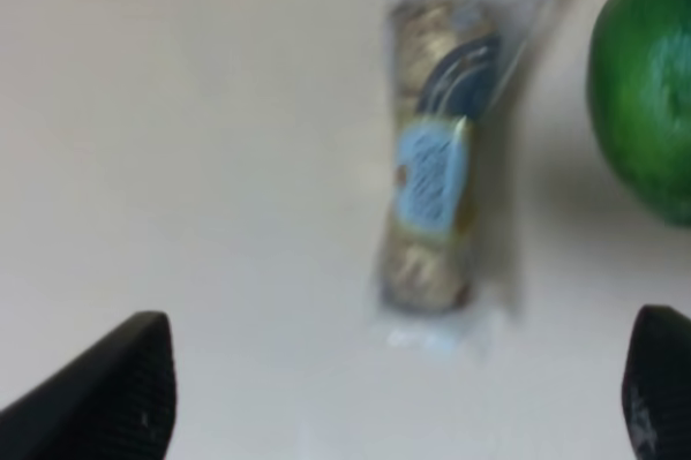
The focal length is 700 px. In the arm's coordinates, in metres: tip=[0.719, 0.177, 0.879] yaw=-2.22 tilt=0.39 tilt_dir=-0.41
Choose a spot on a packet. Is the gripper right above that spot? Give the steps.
Packet: pixel (440, 155)
Spot straight below the gripper: (415, 274)
Offset right in the image ≈ 0.008 m
Offset up in the image ≈ 0.037 m
Image right, in the arm's axes = (cos(yaw), sin(yaw)) = (cos(-2.22), sin(-2.22)) = (-0.605, -0.797)
Image up, in the arm's axes = (-sin(yaw), cos(yaw)) = (0.797, -0.605)
Move = offset right × image right + offset up × image up = 0.008 × (-0.605, -0.797) + 0.037 × (0.797, -0.605) = (0.025, -0.029) m
Target = tip + move = (0.719, 0.177) + (0.025, -0.029) = (0.744, 0.148) m
Length of the move = √(0.025² + (-0.029)²) = 0.038 m
Lined up (within 0.02 m)? 0.038 ≥ 0.02, so no
